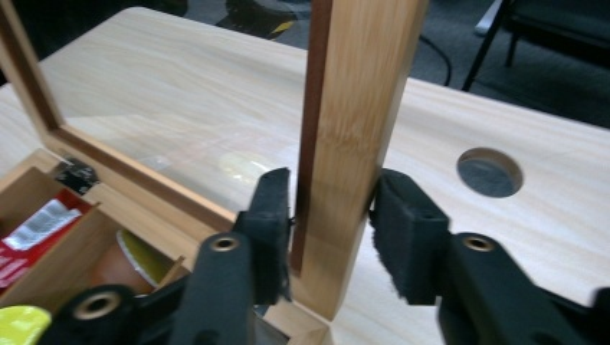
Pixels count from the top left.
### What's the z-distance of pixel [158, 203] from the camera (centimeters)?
16.6cm

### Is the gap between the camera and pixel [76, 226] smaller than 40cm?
yes

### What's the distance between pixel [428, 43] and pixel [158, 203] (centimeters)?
146.4cm

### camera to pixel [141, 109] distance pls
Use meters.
0.342m

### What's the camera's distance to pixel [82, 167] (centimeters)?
19.7cm

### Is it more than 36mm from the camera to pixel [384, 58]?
yes

